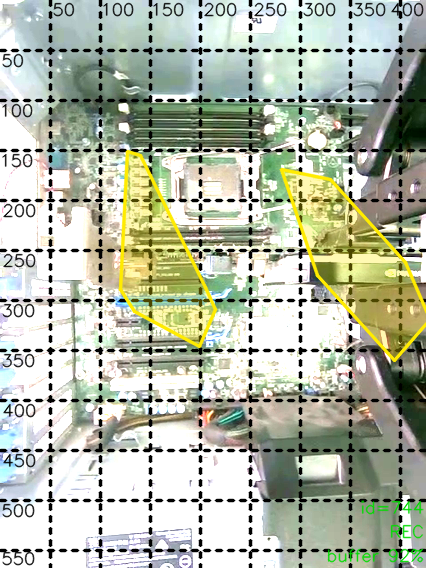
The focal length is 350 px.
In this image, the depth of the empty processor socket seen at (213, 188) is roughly 36.4 cm.
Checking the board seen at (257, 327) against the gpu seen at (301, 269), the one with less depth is the gpu.
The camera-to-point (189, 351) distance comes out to 35.9 cm.
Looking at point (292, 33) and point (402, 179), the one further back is point (292, 33).
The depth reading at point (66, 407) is 32.2 cm.
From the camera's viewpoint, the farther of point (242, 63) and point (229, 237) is point (229, 237).
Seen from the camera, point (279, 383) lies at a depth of 36.5 cm.
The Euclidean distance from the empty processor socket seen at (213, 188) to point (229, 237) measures 5.5 cm.
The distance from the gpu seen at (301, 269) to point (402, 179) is 6.1 cm.
